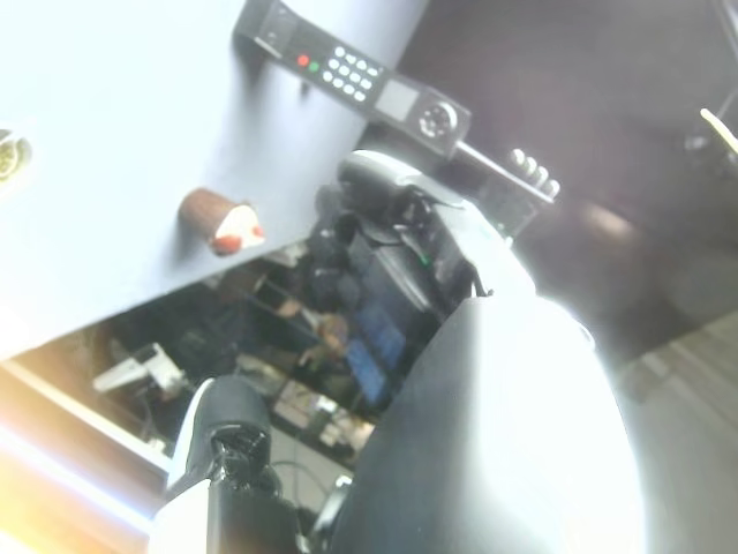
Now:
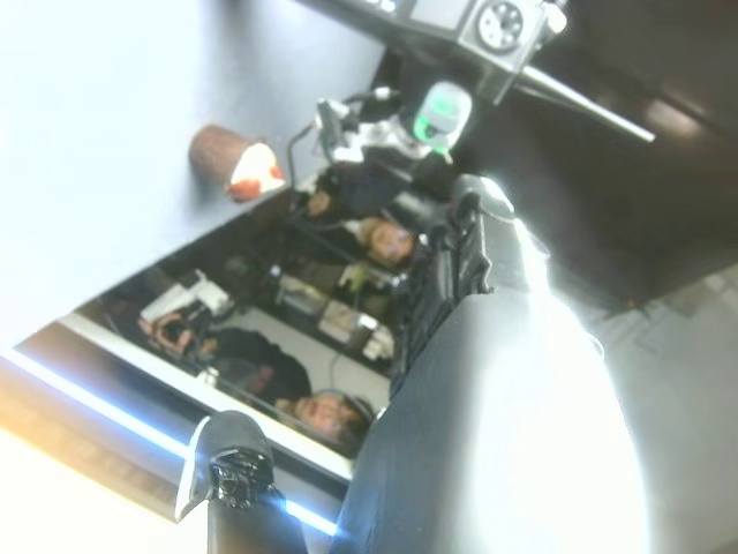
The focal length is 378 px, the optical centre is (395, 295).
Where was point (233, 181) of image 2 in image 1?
[217, 235]
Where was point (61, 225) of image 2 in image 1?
[51, 256]
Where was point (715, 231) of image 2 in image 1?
[653, 315]
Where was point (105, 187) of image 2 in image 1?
[99, 228]
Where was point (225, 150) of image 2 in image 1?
[213, 208]
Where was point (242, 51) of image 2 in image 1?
[239, 132]
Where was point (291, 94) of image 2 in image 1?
[276, 173]
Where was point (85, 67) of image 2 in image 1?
[107, 124]
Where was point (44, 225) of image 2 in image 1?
[36, 253]
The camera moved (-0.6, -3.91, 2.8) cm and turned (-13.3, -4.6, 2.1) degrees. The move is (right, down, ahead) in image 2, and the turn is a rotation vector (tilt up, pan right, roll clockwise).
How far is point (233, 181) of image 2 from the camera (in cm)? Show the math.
In image 1: (217, 235)
Lens distortion: small
Corrected for the turn = (217, 235) rotated by (13.3, 4.6, -2.1) degrees = (239, 150)
Disparity in y = 150 − 181 = -31 px
Pixels from centre = 150 − 295 = -145 px
Depth = (focal length × move down − pixels from centre × move ahead) / disparity = (378 × (-3.91) − (-145) × 2.8) / (-31) = (-1477.98 − (-406)) / (-31) = -1071.98 / (-31) = 34.6 cm
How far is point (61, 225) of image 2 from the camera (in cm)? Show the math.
In image 1: (51, 256)
Lens distortion: small
Corrected for the turn = (51, 256) rotated by (13.3, 4.6, -2.1) degrees = (86, 182)
Disparity in y = 182 − 225 = -43 px
Pixels from centre = 182 − 295 = -113 px
Depth = (focal length × move down − pixels from centre × move ahead) / disparity = (378 × (-3.91) − (-113) × 2.8) / (-43) = (-1477.98 − (-316.4)) / (-43) = -1161.58 / (-43) = 27.0 cm
